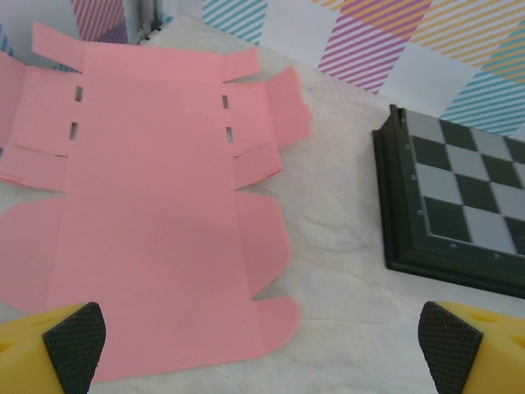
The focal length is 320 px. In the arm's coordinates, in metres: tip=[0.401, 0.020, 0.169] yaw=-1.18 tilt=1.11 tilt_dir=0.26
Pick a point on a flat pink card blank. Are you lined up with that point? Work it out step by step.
Flat pink card blank: at (156, 246)
Where the gripper would land if lowered vertically: (205, 384)
Error right in the image ≈ -0.047 m
Error up in the image ≈ 0.093 m
Image right, in the arm's axes = (cos(yaw), sin(yaw)) = (cos(-1.18), sin(-1.18)) = (0.381, -0.925)
Image up, in the arm's axes = (-sin(yaw), cos(yaw)) = (0.925, 0.381)
Move = error right × image right + error up × image up = -0.047 × (0.381, -0.925) + 0.093 × (0.925, 0.381) = (0.068, 0.079) m
Target = tip + move = (0.401, 0.020) + (0.068, 0.079) = (0.469, 0.099) m
Length of the move = √(0.068² + 0.079²) = 0.104 m
Lined up (within 0.02 m)? 0.104 ≥ 0.02, so no
